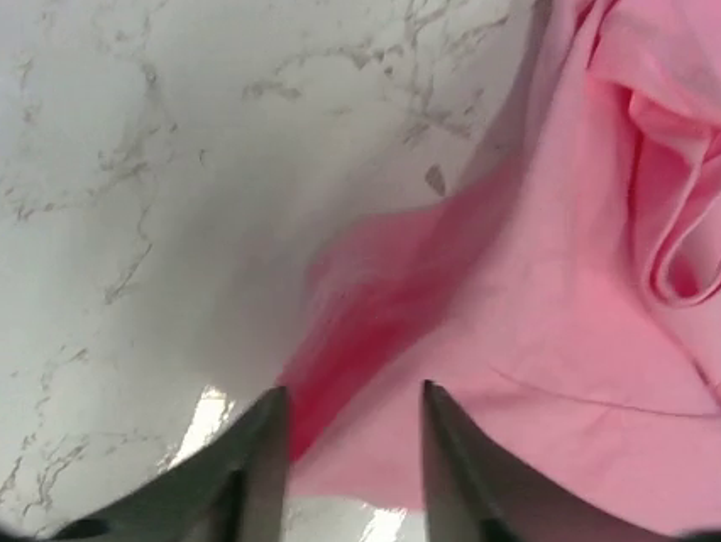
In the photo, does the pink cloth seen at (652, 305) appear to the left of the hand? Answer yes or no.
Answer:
No.
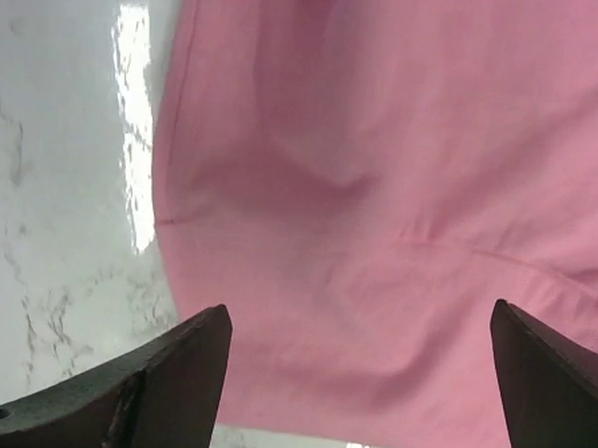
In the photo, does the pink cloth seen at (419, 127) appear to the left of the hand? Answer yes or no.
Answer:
No.
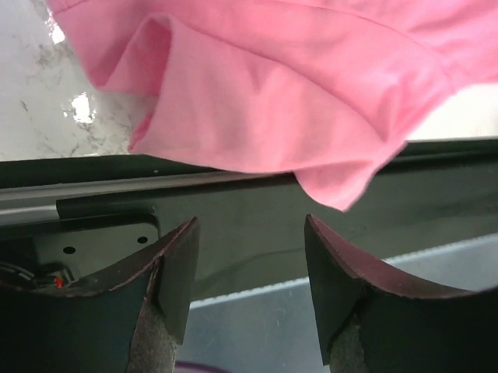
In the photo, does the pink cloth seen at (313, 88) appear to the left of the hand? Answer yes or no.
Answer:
No.
